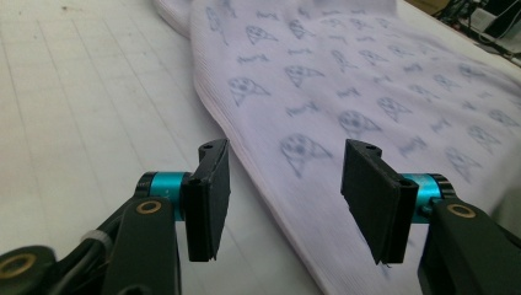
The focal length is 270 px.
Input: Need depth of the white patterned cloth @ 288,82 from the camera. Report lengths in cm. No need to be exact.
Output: 21 centimeters
